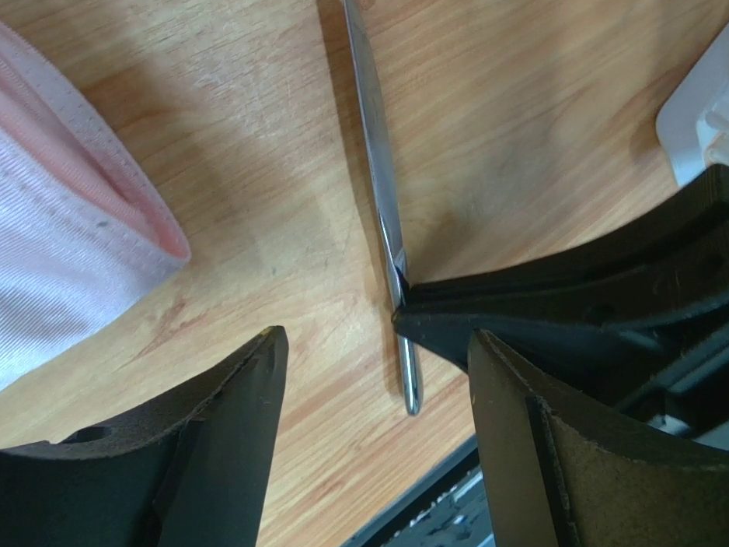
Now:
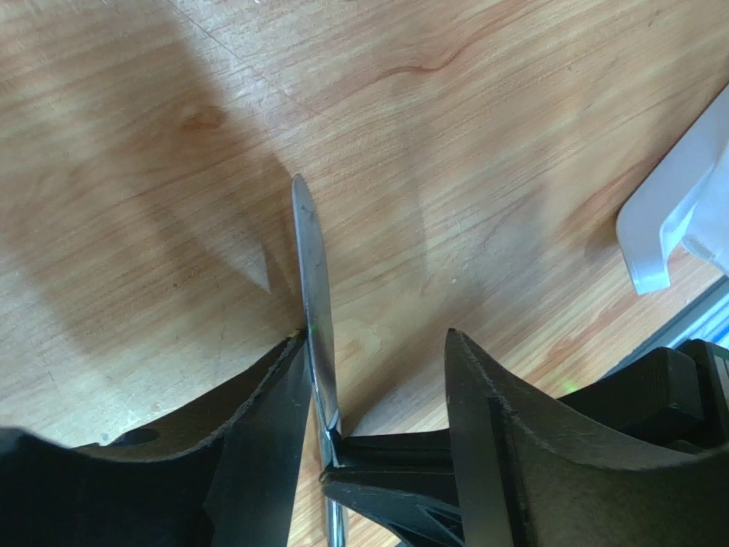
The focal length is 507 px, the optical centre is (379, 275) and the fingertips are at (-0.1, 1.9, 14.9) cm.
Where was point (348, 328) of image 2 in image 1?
[444, 199]
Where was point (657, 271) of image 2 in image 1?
[695, 159]
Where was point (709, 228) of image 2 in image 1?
out of view
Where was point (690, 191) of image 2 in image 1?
[718, 85]
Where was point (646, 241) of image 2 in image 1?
[684, 136]
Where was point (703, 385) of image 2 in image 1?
out of view
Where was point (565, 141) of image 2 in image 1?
[611, 42]
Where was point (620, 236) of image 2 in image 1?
[660, 134]
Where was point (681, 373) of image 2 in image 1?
out of view
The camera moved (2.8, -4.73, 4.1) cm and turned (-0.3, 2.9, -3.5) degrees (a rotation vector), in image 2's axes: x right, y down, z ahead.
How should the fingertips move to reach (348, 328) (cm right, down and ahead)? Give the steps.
Match in image 1: (444, 199)
Lens distortion: small
With the camera's turn undone = (444, 199) rotated by (0.3, -2.9, 3.5) degrees = (423, 200)
Parallax in y = 200 - 328 = -128 px
Pixels from centre = 200 - 275 = -75 px
Depth = (focal length * move down - pixels from centre * move ahead) / parallax = (507 * (-4.73) - (-75) * 4.1) / (-128) = (-2398.11 - (-307.5)) / (-128) = -2090.61 / (-128) = 16.3 cm
Right of the camera = (x - centre x) * depth / focal length = (348 - 379) * 16.3 / 507 = -1.0 cm
Down from the camera = (y - centre y) * depth / focal length = (328 - 275) * 16.3 / 507 = 1.7 cm
Offset = (right, down, depth) - fingertips = (-1.0, 1.7, 16.3) - (-0.1, 1.9, 14.9) = (-0.9, -0.2, 1.4) cm
Between the fingers? maybe
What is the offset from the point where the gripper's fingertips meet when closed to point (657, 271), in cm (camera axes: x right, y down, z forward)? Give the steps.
Match in image 1: (695, 159)
Lens distortion: small
With the camera's turn undone = (695, 159) rotated by (0.3, -2.9, 3.5) degrees = (667, 178)
Parallax in y = 178 - 271 = -93 px
Pixels from centre = 178 - 275 = -97 px
Depth = (focal length * move down - pixels from centre * move ahead) / parallax = (507 * (-4.73) - (-97) * 4.1) / (-93) = (-2398.11 - (-397.7)) / (-93) = -2000.41 / (-93) = 21.5 cm
Right of the camera = (x - centre x) * depth / focal length = (657 - 379) * 21.5 / 507 = 11.8 cm
Down from the camera = (y - centre y) * depth / focal length = (271 - 275) * 21.5 / 507 = -0.2 cm
Offset = (right, down, depth) - fingertips = (11.8, -0.2, 21.5) - (-0.1, 1.9, 14.9) = (11.9, -2.1, 6.6) cm
Between the fingers? no
